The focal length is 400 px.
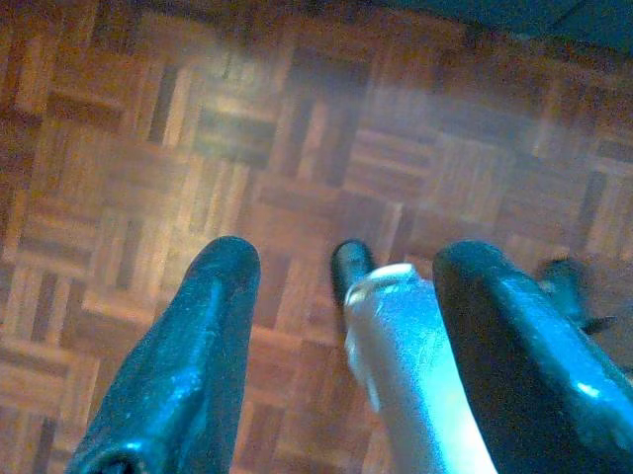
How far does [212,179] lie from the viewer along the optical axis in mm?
659

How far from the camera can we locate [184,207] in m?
0.662

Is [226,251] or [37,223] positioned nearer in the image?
[226,251]

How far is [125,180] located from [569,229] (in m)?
0.738

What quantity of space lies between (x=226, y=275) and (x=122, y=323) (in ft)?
2.280

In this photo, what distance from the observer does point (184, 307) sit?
0.066 meters

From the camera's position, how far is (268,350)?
0.676 m

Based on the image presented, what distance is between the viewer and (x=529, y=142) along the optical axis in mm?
655

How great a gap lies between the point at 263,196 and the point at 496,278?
59.9 cm

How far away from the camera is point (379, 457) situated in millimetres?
682

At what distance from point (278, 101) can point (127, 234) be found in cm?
33.4

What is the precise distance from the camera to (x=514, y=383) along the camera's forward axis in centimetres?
6.6

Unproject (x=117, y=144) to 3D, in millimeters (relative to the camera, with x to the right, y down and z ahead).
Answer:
(-336, -149, 659)

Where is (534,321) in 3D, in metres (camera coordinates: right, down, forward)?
(0.035, 0.014, 0.065)

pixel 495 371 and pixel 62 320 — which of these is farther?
pixel 62 320

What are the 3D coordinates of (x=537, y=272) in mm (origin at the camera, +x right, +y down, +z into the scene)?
(357, 62, 665)

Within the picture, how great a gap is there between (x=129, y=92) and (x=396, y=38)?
0.442 metres

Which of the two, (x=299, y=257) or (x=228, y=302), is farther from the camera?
(x=299, y=257)

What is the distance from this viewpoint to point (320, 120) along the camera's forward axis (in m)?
0.651

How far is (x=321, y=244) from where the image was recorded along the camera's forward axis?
0.665 metres

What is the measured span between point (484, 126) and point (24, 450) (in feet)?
3.128
